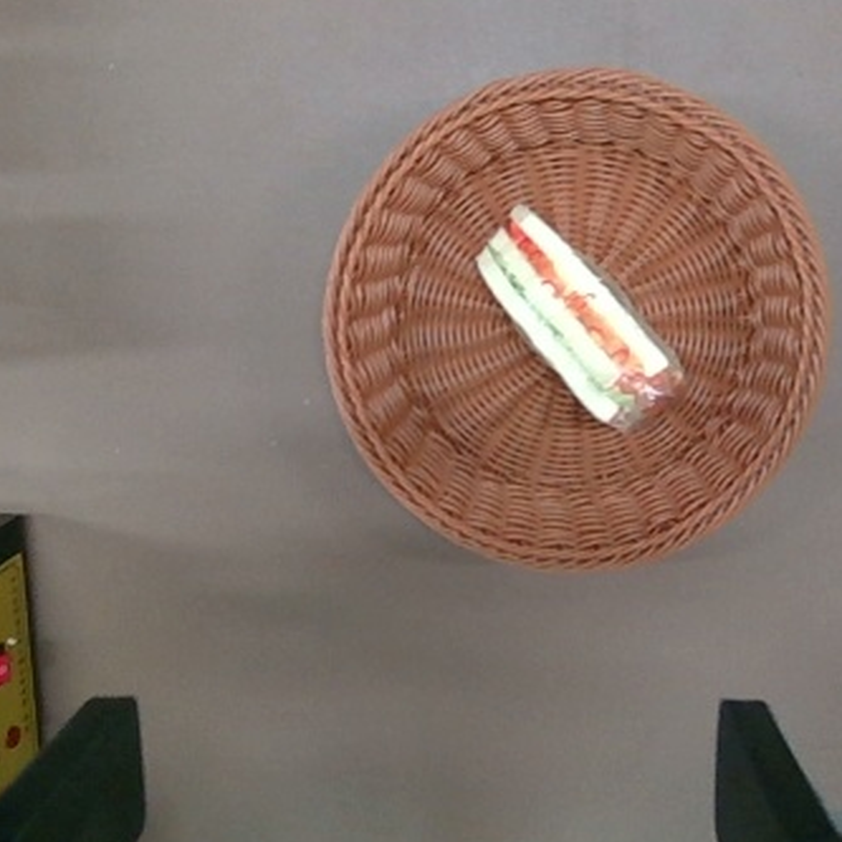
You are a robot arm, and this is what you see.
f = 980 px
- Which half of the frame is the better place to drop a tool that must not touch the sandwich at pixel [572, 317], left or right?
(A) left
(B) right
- A
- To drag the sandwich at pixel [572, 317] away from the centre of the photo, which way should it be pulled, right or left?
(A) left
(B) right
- B
